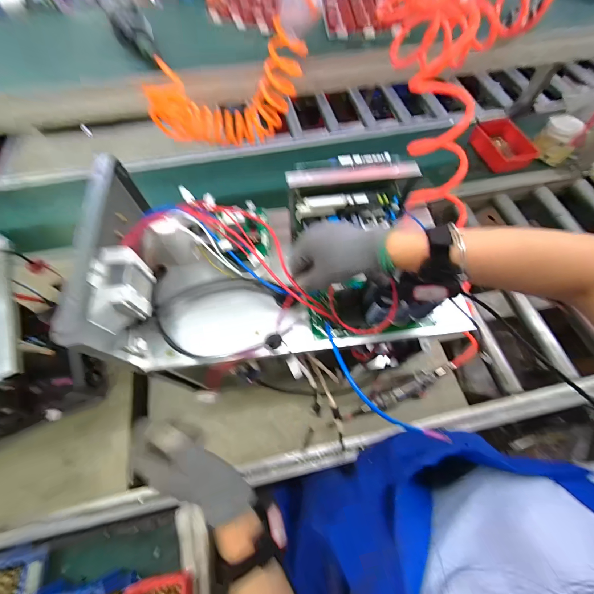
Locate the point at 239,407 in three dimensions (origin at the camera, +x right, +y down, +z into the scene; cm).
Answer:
(-12.8, 24.7, 63.0)

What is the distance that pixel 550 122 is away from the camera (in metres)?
1.000

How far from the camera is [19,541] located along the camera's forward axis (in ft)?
1.730

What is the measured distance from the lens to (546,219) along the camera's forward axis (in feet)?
3.267

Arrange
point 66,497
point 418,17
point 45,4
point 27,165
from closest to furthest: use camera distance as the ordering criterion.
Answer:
point 418,17 → point 66,497 → point 45,4 → point 27,165

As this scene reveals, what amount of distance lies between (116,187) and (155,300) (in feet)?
0.588

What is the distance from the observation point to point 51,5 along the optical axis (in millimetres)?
841

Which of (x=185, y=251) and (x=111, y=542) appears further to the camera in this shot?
(x=111, y=542)

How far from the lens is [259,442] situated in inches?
23.98

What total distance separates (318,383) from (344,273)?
31.1cm

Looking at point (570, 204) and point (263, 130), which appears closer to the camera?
point (263, 130)

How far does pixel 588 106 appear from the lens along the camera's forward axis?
0.997m

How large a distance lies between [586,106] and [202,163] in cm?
136.0

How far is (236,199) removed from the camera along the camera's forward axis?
39.04 inches

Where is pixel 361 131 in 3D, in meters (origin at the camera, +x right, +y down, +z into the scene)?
(0.262, -0.677, 1.153)

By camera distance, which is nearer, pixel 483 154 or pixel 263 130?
pixel 263 130

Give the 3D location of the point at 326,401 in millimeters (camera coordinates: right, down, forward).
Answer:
(59, 205, 556)

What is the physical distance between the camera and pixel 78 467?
58.6 centimetres

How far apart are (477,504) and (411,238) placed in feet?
0.803

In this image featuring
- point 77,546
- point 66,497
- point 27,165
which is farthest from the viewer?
point 27,165

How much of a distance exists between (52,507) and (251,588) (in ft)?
1.694

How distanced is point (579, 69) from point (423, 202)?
1785 millimetres

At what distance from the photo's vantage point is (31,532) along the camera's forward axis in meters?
0.537
